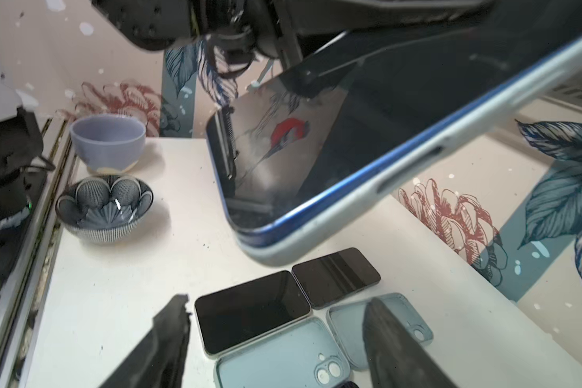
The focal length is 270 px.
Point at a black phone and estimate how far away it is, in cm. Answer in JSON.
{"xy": [241, 312], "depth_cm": 34.2}
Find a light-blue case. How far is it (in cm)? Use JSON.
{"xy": [275, 369], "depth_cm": 30.1}
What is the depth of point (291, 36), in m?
0.143
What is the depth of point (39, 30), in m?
0.532
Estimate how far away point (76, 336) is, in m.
0.282
